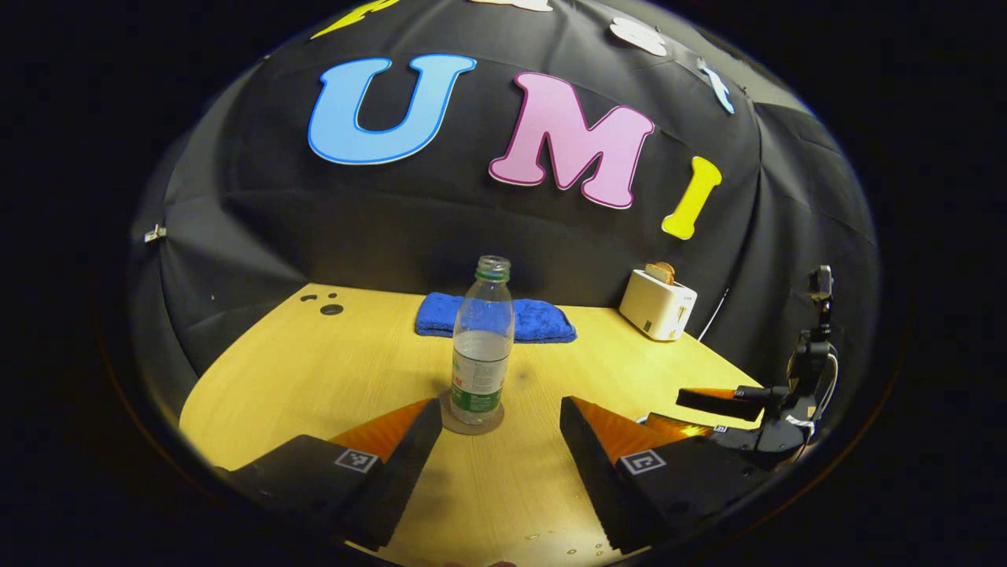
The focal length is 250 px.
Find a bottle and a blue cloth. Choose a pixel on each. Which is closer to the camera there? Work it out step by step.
Bottle: at (484, 324), depth ≈ 21.7 cm
Blue cloth: at (544, 325), depth ≈ 49.5 cm
Comparison: 21.7 < 49.5
Closer: bottle
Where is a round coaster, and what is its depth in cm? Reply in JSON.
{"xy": [456, 426], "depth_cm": 25.0}
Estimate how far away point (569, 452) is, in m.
0.23
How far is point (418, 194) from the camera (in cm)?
43.6
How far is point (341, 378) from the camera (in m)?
0.27
